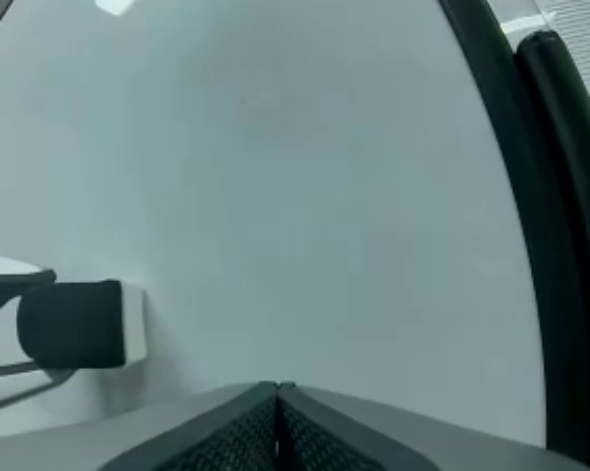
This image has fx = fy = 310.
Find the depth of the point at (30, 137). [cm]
28.2

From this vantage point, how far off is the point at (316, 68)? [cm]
14.3

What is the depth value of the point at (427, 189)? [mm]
123

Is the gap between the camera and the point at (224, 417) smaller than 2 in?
No.

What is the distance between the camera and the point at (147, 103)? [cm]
19.4

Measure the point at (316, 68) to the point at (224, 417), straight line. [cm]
15.1

